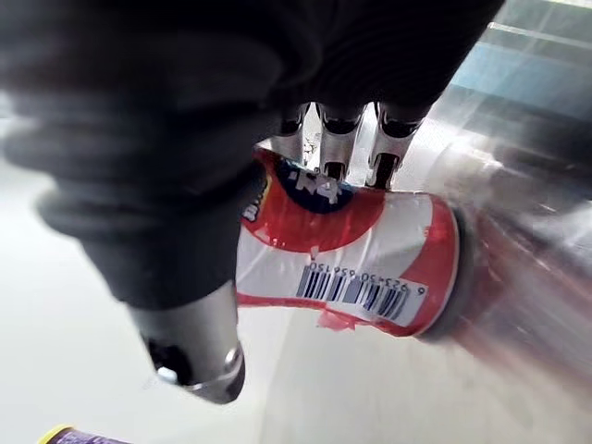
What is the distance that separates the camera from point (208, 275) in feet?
0.23

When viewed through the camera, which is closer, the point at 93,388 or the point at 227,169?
the point at 227,169

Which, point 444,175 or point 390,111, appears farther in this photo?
point 444,175

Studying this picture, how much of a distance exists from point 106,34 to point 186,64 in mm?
10

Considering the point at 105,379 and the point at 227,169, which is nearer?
the point at 227,169

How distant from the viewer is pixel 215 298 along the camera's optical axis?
73 mm

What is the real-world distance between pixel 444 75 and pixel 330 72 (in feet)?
0.10

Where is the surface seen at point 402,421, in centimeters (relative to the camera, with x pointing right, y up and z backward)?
(7.8, -12.8, -19.0)

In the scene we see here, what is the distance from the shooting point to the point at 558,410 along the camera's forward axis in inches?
5.19

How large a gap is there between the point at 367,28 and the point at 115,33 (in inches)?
1.99

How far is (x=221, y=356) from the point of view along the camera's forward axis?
3.27 inches

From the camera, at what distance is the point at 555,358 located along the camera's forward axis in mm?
137

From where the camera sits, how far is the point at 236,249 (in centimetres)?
7.4

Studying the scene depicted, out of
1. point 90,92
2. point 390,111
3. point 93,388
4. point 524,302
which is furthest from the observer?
point 93,388

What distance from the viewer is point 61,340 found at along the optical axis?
571 millimetres

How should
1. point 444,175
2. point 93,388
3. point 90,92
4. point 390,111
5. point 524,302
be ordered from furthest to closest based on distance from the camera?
point 93,388, point 444,175, point 524,302, point 390,111, point 90,92

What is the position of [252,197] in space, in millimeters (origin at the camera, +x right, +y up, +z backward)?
(-9, 9, -67)

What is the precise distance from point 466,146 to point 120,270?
0.739 ft

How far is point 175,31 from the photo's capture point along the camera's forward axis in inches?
1.55

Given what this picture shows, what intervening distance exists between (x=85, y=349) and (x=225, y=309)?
66.6cm

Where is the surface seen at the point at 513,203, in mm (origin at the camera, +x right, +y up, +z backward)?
(134, 18, -166)

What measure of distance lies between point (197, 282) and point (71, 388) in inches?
26.39

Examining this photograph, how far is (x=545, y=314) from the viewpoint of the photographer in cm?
14.4
